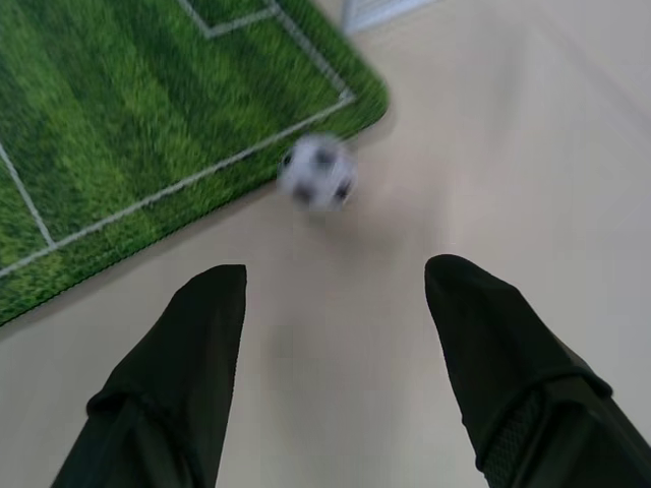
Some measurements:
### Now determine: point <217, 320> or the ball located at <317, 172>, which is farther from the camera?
ball located at <317, 172>

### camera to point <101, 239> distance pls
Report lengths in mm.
123

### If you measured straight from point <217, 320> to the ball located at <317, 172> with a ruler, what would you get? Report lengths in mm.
65

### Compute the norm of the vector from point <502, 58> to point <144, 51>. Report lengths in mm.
146

